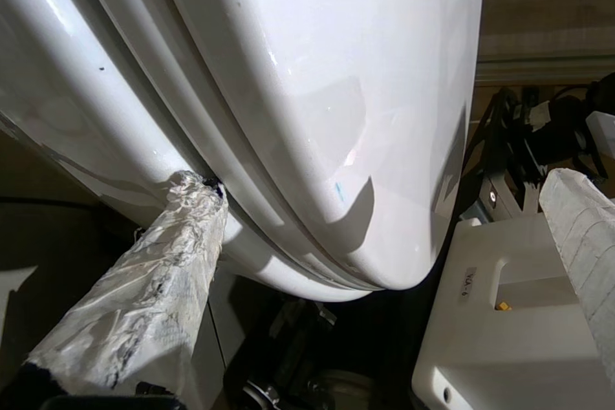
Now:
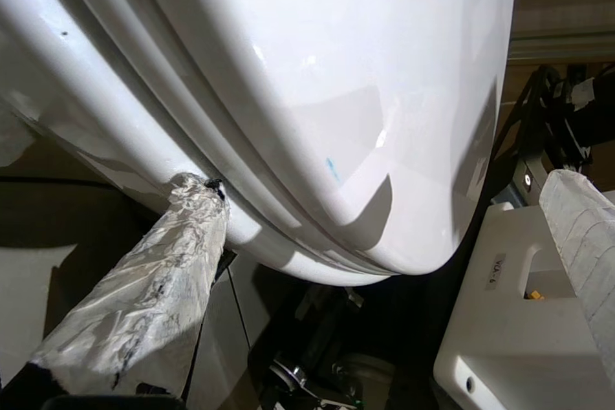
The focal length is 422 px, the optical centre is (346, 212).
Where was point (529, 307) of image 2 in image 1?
[502, 317]
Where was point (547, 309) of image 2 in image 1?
[520, 318]
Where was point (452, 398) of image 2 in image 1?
[430, 409]
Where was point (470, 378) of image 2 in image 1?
[447, 389]
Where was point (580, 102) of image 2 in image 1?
[537, 123]
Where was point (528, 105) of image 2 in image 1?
[490, 125]
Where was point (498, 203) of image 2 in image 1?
[466, 219]
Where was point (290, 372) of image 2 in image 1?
[263, 391]
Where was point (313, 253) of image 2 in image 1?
[308, 270]
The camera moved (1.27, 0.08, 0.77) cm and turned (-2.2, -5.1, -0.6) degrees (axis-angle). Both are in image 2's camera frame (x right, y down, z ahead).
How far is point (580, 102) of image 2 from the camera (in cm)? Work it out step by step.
In image 1: (537, 123)
Lens distortion: small
Corrected for the turn = (537, 123) rotated by (2.2, 5.1, 0.6) degrees = (587, 104)
Shift in x = 587 − 580 = 7 px, too small to triangulate
Depth by eye ≈ 55.4 cm
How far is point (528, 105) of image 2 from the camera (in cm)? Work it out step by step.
In image 1: (490, 125)
Lens distortion: small
Corrected for the turn = (490, 125) rotated by (2.2, 5.1, 0.6) degrees = (536, 106)
Shift in x = 536 − 528 = 8 px, too small to triangulate
Depth by eye ≈ 53.0 cm
